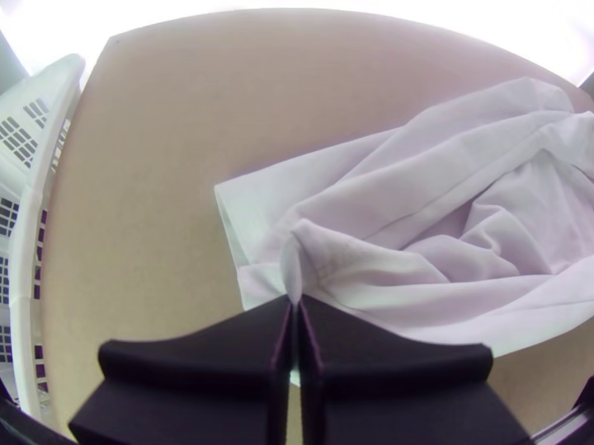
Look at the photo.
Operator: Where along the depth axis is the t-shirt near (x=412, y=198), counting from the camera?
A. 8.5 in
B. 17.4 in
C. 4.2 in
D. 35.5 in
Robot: A.
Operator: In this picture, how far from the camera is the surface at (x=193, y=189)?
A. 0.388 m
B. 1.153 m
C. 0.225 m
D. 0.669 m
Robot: C.
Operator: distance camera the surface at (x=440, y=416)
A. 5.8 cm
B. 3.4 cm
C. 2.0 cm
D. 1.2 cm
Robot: B.
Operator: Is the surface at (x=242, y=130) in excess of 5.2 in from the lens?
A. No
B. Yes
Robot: B.
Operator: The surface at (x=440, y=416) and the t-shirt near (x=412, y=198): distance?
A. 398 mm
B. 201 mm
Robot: B.
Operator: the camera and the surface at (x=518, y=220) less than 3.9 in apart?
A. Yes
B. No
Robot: B.
